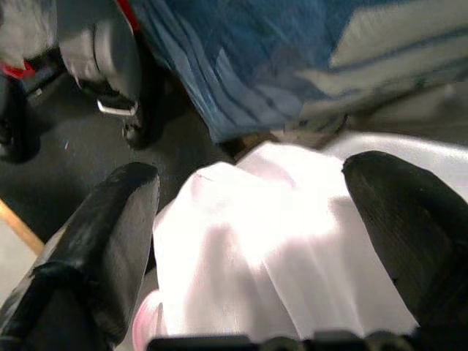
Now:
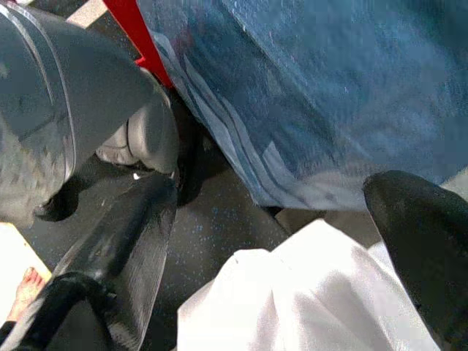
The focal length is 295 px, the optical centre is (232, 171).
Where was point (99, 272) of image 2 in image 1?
on the gripper
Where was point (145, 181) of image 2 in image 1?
on the gripper
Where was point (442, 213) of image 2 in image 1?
on the gripper
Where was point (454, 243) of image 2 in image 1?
on the gripper
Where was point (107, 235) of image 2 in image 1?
on the gripper
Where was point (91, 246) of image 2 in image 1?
on the gripper
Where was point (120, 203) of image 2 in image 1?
on the gripper
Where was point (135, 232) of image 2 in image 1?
on the gripper
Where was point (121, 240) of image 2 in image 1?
on the gripper
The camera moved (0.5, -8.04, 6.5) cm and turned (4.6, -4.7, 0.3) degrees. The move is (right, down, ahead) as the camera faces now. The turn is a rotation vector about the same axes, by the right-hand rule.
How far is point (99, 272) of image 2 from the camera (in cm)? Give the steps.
Same point in image 1: it moves with the camera, so can't triangulate
Depth ≈ 5.6 cm
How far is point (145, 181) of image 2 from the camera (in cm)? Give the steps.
Same point in image 1: it moves with the camera, so can't triangulate
Depth ≈ 8.3 cm
